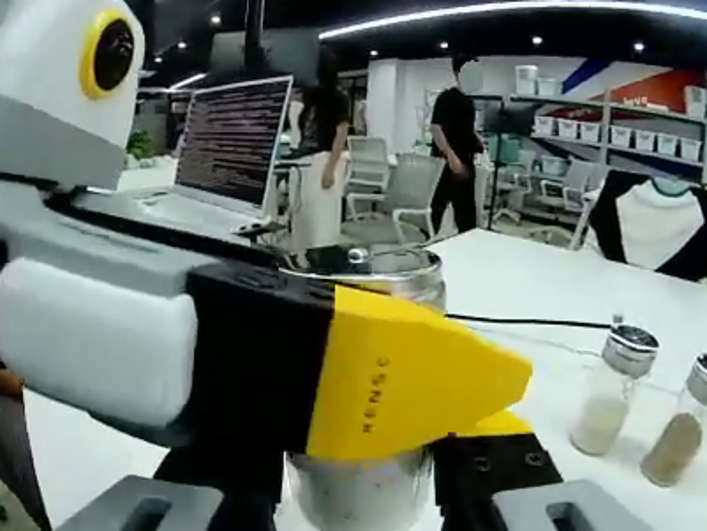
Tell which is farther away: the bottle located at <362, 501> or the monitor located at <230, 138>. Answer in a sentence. Comparing the bottle located at <362, 501> with the monitor located at <230, 138>, the object at greater depth is the monitor.
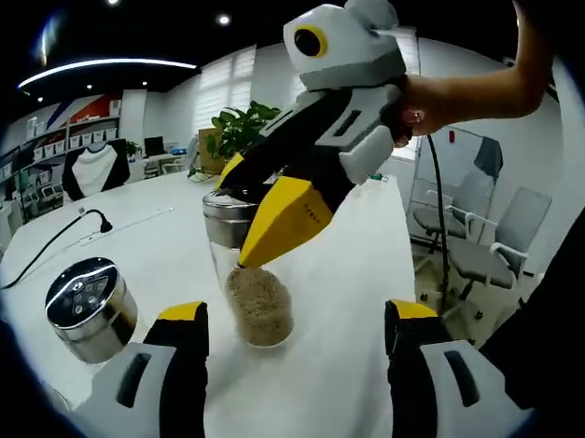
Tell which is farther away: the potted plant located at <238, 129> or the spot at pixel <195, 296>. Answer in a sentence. Comparing the potted plant located at <238, 129> with the spot at pixel <195, 296>, the object at greater depth is the potted plant located at <238, 129>.
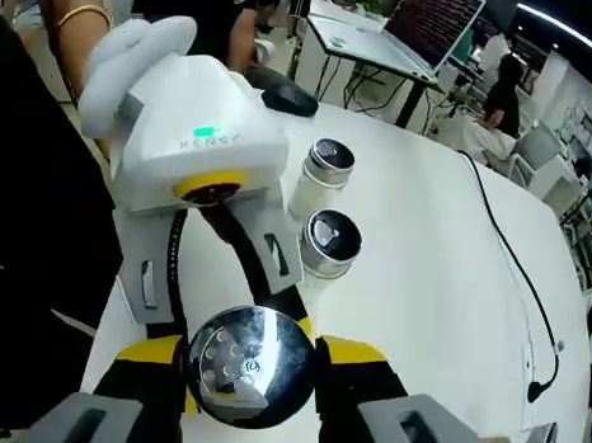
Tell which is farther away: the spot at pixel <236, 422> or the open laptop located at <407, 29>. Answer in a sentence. Comparing the spot at pixel <236, 422> with the open laptop located at <407, 29>, the object at greater depth is the open laptop located at <407, 29>.
